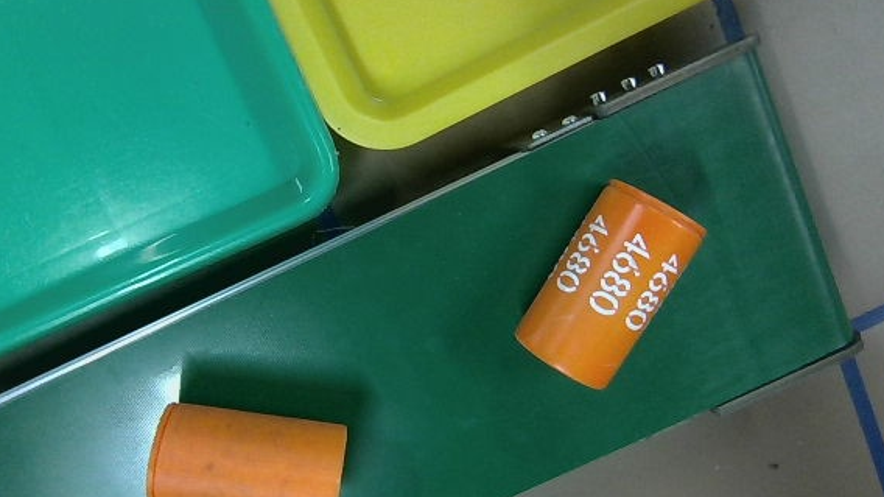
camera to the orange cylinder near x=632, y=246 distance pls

11.9 inches

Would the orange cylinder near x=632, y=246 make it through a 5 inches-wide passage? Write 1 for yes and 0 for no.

1

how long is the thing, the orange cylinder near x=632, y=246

3.2 inches

